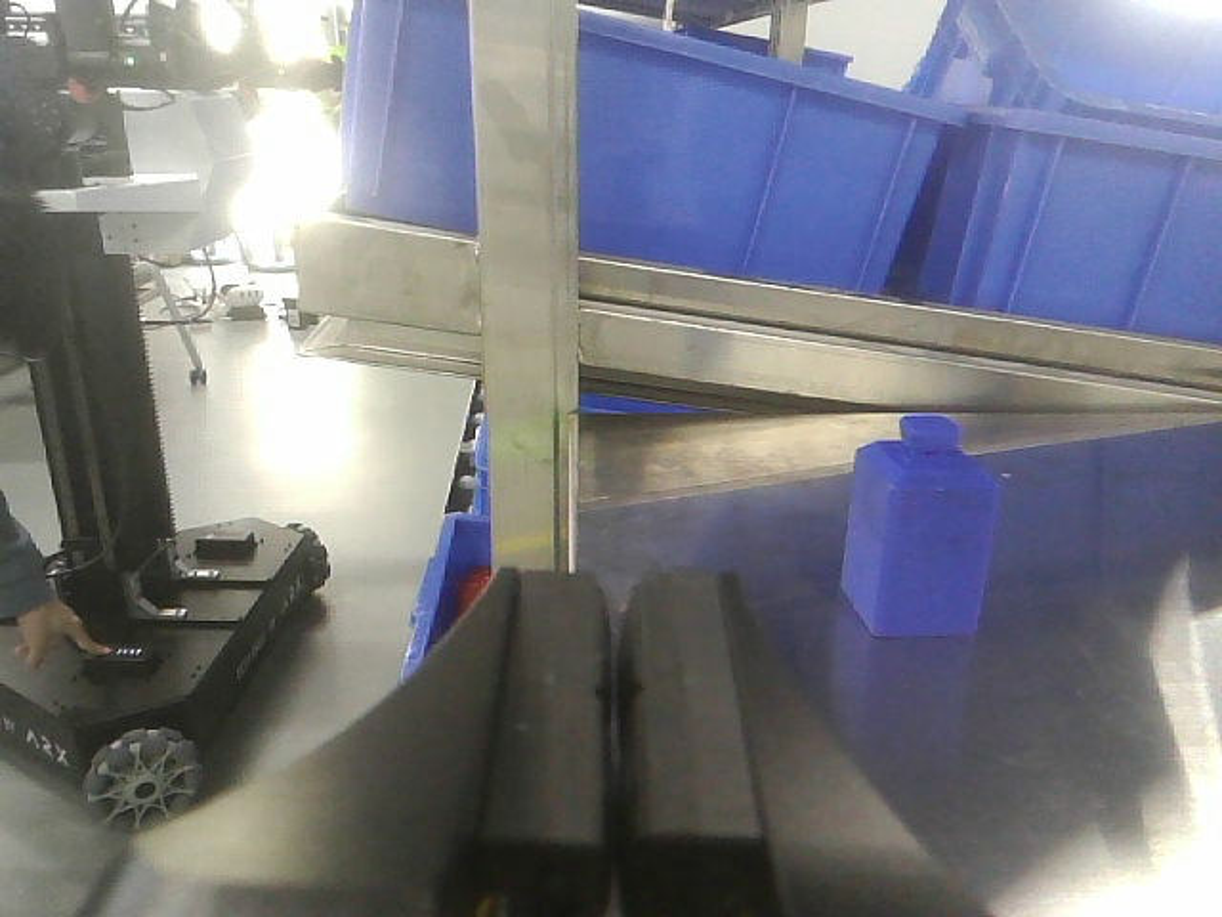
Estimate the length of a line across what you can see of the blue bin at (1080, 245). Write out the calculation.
Actual size ≈ 14.7 cm
Opposite edges: (1069, 320), (1098, 123)
Size in the image = √((1098 - 1069)² + (320 - 123)²) = 199 px
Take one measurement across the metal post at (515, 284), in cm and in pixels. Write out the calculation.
Actual size ≈ 6.1 cm
Opposite edges: (481, 284), (575, 284)
Size in the image = 575 - 481 = 94 px
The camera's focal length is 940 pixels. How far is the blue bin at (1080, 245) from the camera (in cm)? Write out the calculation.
Distance = focal length · actual size / size in the image = 940 · 14.7 / 199 = 69.4 cm
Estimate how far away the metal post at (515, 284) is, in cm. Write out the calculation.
Distance = focal length · actual size / size in the image = 940 · 6.1 / 94 = 61.0 cm
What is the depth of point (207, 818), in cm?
6.6
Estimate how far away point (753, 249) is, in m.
0.745
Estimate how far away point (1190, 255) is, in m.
0.721
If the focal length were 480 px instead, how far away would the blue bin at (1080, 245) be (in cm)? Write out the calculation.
Distance = focal length · actual size / size in the image = 480 · 14.7 / 199 = 35.5 cm
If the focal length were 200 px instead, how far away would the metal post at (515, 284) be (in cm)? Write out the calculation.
Distance = focal length · actual size / size in the image = 200 · 6.1 / 94 = 13.0 cm
